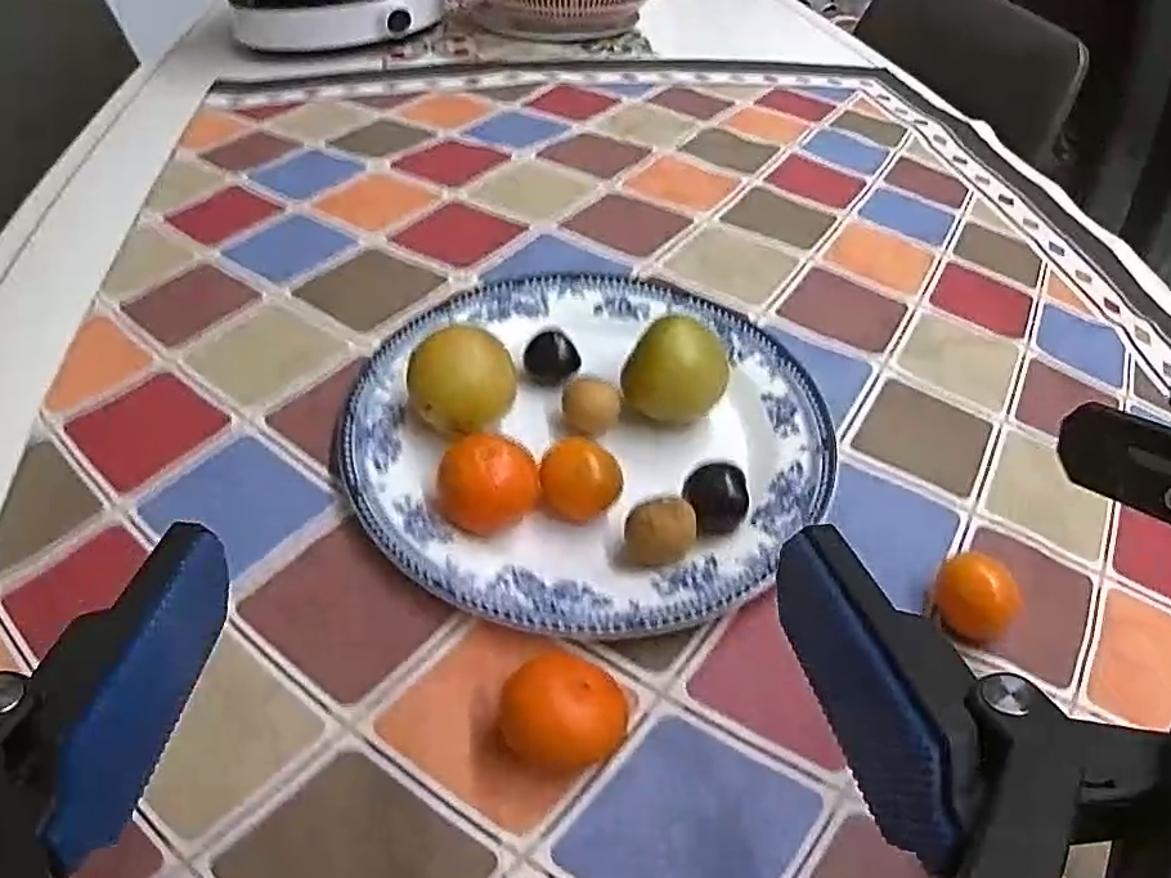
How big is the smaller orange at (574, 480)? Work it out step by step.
Actual size ~ 3.2 cm
Edges: (545, 504), (610, 452)
Size in the image = sqrt((610 - 545)**2 + (504 - 452)**2) = 83 px
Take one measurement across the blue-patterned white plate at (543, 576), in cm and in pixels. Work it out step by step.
Actual size ~ 21.5 cm
Edges: (338, 427), (832, 483)
Size in the image = sqrt((832 - 338)**2 + (483 - 427)**2) = 497 px
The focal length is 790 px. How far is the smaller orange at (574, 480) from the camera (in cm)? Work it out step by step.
Depth = focal length * actual size / size in the image = 790 * 3.2 / 83 = 30.5 cm
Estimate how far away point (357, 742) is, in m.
0.237
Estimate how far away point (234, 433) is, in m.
0.357
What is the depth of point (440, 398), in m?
0.328
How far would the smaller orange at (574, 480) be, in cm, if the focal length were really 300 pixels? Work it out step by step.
Depth = focal length * actual size / size in the image = 300 * 3.2 / 83 = 11.6 cm
